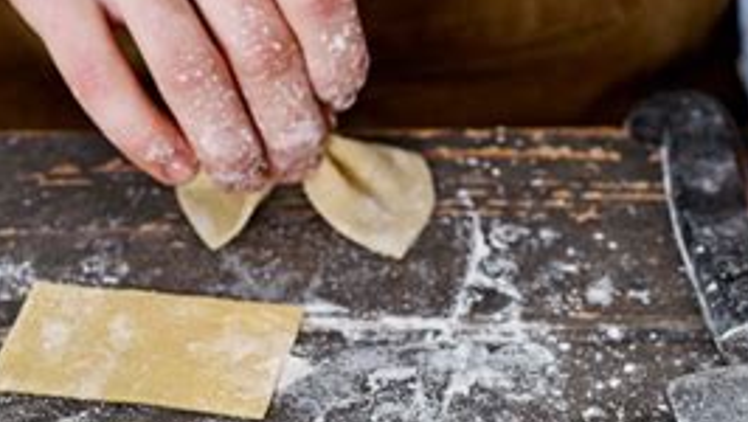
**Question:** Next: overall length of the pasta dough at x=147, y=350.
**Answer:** 0.073 m

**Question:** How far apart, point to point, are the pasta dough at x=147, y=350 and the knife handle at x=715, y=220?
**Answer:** 0.157 m

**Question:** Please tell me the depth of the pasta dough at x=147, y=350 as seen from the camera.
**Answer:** 0.839 m

